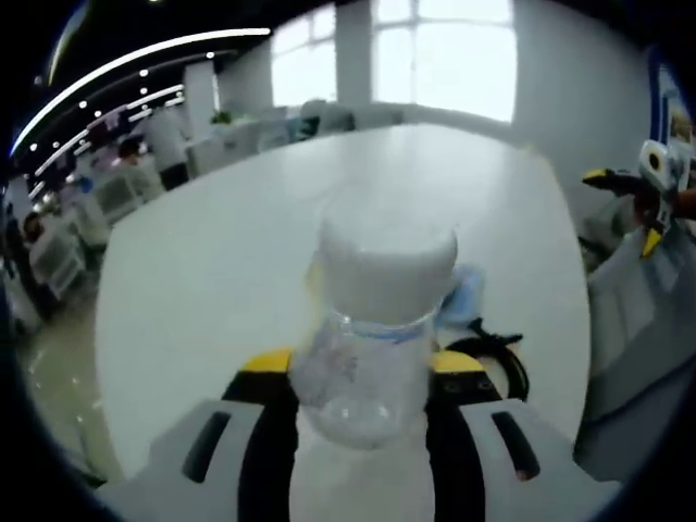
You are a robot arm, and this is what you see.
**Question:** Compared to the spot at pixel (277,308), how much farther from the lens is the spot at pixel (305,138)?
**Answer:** It's 205.4 centimeters farther away.

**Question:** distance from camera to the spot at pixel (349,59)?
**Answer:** Looks like 229.4 centimeters.

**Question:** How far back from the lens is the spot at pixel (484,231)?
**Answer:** The camera is 38.5 centimeters from the spot at pixel (484,231).

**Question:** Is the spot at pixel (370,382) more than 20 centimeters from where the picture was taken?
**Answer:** No.

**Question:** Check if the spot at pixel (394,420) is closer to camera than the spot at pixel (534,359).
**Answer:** Yes.

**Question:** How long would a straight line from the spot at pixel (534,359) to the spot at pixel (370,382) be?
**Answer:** The distance is about 23.6 centimeters.

